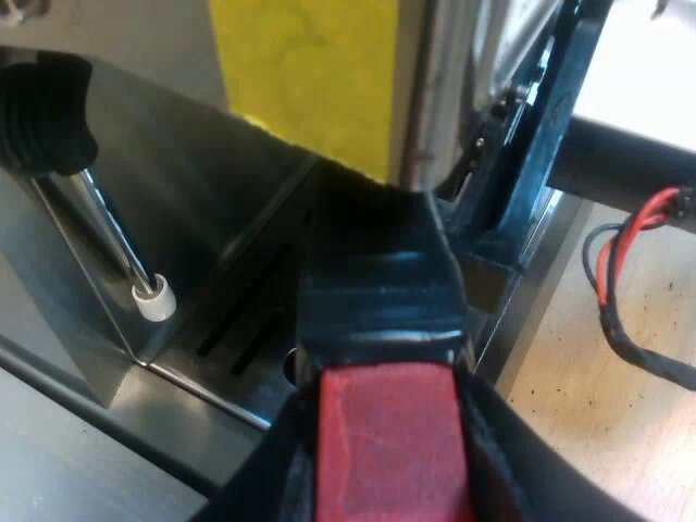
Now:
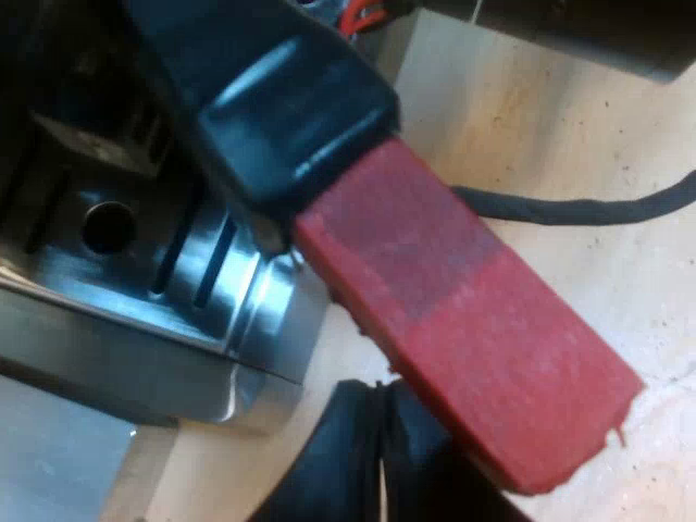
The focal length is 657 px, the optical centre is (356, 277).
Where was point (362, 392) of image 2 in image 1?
on the gripper
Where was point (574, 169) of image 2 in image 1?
out of view
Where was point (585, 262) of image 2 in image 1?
out of view
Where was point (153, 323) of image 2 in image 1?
hidden
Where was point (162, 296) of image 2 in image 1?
hidden
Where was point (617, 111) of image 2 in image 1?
out of view
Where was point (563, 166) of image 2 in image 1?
out of view
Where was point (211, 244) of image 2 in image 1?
hidden
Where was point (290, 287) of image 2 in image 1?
hidden
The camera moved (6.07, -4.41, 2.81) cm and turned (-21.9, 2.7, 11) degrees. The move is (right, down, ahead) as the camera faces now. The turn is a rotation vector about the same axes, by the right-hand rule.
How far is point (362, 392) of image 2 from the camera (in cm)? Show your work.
Same point in image 1: it moves with the camera, so can't triangulate
Depth ≈ 11.0 cm
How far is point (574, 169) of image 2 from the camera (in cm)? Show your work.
Same point in image 1: out of view, so can't triangulate
Depth ≈ 29.5 cm
